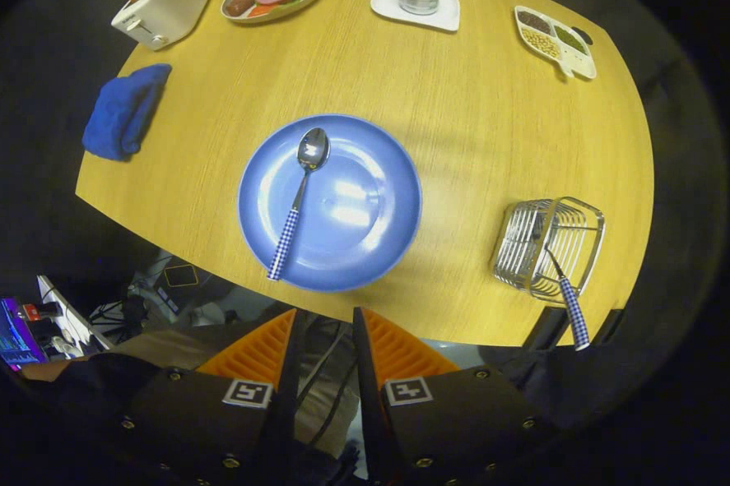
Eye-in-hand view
Prompt: Estimate the round blue plate at pixel [358, 230]'s real width, not how big it looks in the image. Give it in millimetres.
Response: 201 millimetres

Prompt: How much is the distance from the spoon at pixel [296, 202] to the blue cloth at pixel [121, 113], in millimetres?
Response: 364 millimetres

